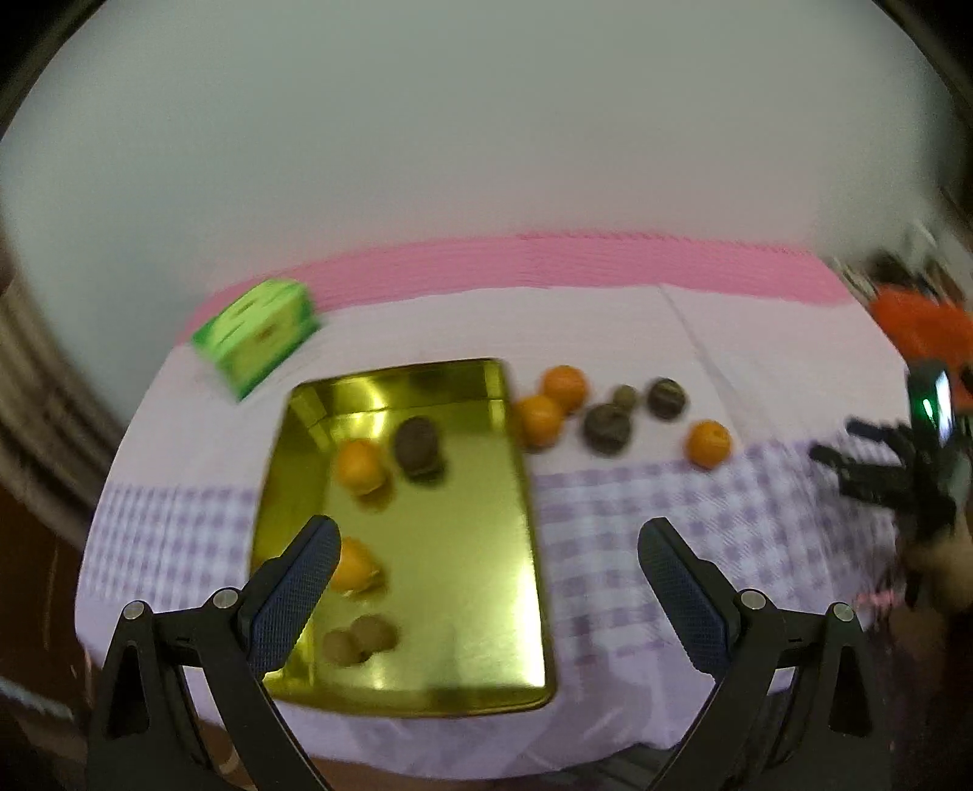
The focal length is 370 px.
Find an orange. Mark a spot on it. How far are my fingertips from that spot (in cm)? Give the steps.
Where the fingertips would meet: pixel (487, 509), depth ≈ 13.1 cm
Orange: pixel (562, 383), depth ≈ 28.4 cm
Forward = object depth - fingertip depth = 28.4 - 13.1 = 15.3 cm
Right of the fingertips ≈ 5.8 cm
Down from the fingertips ≈ -5.8 cm
Straight-line distance = √(forward² + right² + down²) = √(15.3² + 5.8² + (-5.8)²) = 17.4 cm
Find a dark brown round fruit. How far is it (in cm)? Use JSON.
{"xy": [667, 399], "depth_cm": 28.5}
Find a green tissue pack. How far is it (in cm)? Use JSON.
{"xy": [248, 339], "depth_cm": 31.5}
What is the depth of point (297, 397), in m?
0.268
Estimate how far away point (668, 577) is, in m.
0.084
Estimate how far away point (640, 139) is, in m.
0.395
